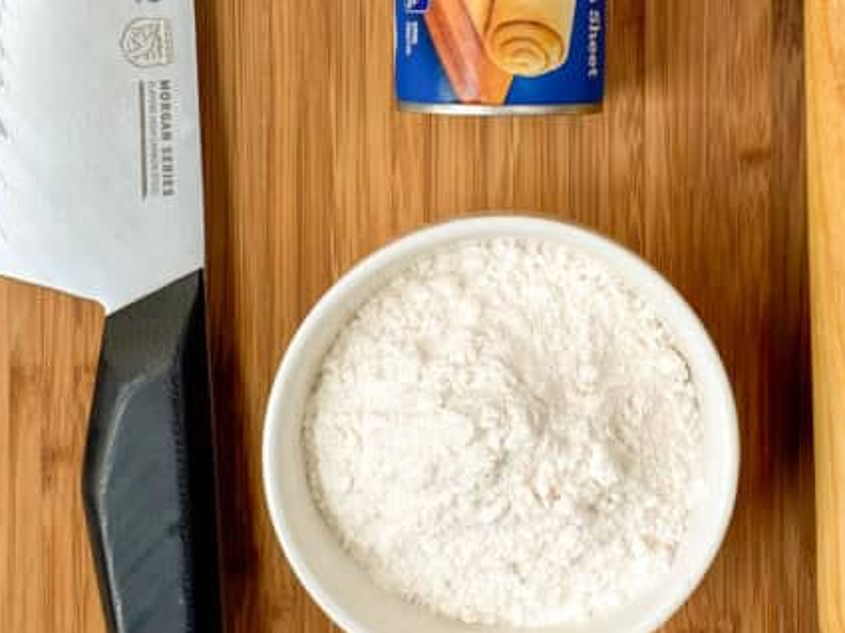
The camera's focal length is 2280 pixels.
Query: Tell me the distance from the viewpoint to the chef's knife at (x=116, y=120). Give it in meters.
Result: ~0.551 m
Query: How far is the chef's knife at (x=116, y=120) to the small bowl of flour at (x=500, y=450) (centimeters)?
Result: ~12.4 cm
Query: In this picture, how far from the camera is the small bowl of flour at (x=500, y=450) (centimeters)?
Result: ~51.1 cm
